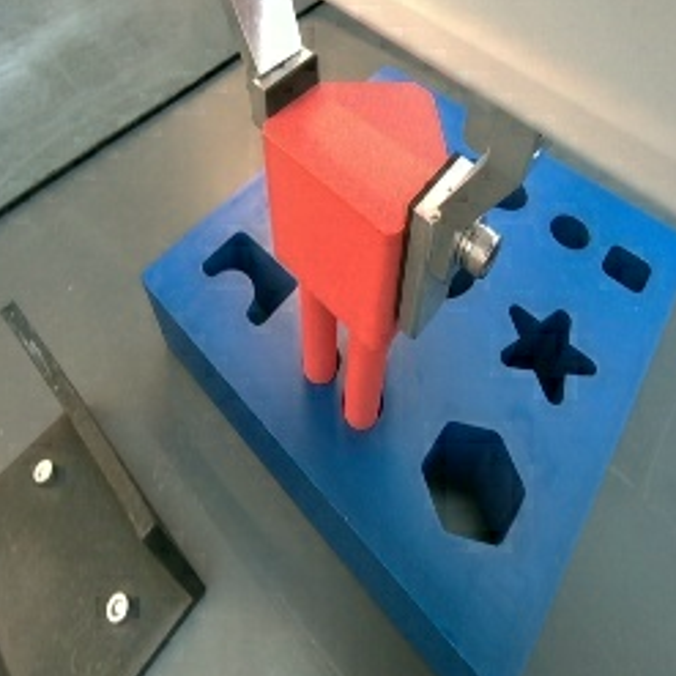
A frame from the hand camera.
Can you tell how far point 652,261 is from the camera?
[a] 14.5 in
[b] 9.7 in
b
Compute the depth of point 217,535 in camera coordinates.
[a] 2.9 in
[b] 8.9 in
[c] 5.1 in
b
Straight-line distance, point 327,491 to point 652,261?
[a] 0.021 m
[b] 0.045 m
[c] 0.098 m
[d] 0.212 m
d
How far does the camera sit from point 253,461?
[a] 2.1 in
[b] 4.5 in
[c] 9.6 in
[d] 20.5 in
c
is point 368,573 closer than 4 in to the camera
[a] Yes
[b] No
b
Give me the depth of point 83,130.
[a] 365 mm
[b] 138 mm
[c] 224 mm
a
